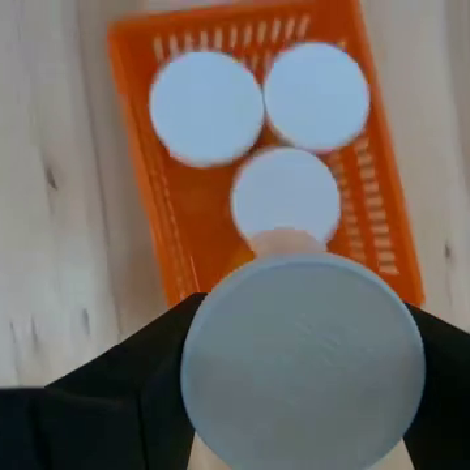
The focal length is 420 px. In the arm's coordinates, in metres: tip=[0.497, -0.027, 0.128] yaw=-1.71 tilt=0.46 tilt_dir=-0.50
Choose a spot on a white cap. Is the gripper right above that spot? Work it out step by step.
White cap: pixel (205, 98)
Spot straight below the gripper: (295, 313)
Offset right in the picture: about -0.022 m
Offset up in the picture: about 0.079 m
Picture right, in the arm's axes = (cos(yaw), sin(yaw)) = (cos(-1.71), sin(-1.71)) = (-0.139, -0.990)
Picture up, in the arm's axes = (-sin(yaw), cos(yaw)) = (0.990, -0.139)
Move = offset right * picture right + offset up * picture up = -0.022 * (-0.139, -0.990) + 0.079 * (0.990, -0.139) = (0.081, 0.011) m
Goal = tip + move = (0.497, -0.027) + (0.081, 0.011) = (0.578, -0.016) m
Length of the move = sqrt(0.081^2 + 0.011^2) = 0.082 m
Lined up (within 0.02 m)? 0.082 >= 0.02, so no
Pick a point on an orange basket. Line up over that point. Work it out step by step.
Orange basket: pixel (248, 30)
Spot straight below the gripper: (295, 313)
Offset right in the picture: about -0.002 m
Offset up in the picture: about 0.120 m
Picture right, in the arm's axes = (cos(yaw), sin(yaw)) = (cos(-1.71), sin(-1.71)) = (-0.139, -0.990)
Picture up, in the arm's axes = (-sin(yaw), cos(yaw)) = (0.990, -0.139)
Move = offset right * picture right + offset up * picture up = -0.002 * (-0.139, -0.990) + 0.120 * (0.990, -0.139) = (0.119, -0.015) m
Goal = tip + move = (0.497, -0.027) + (0.119, -0.015) = (0.616, -0.042) m
Length of the move = sqrt(0.119^2 + (-0.015)^2) = 0.120 m
Lined up before the move (within 0.02 m)? 0.120 >= 0.02, so no
